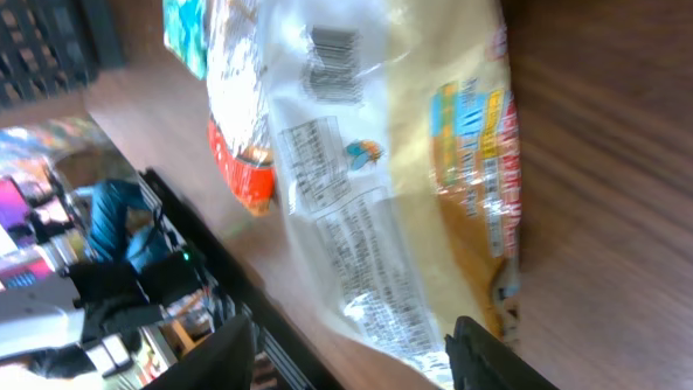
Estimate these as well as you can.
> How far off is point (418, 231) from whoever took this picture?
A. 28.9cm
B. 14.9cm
B.
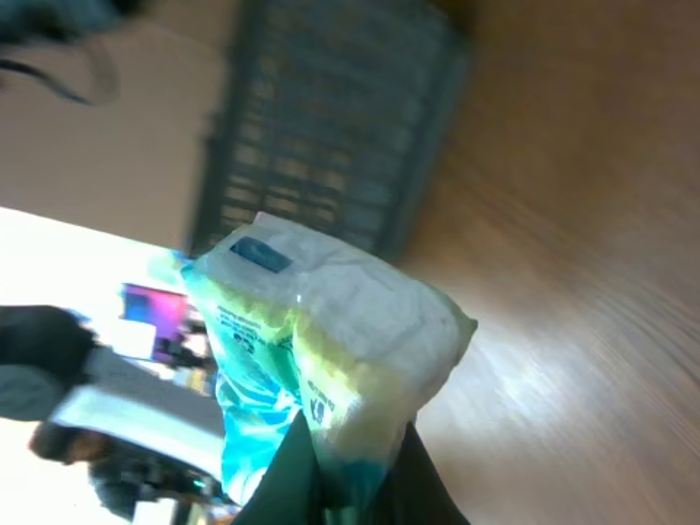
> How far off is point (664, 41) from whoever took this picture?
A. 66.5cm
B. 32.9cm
B.
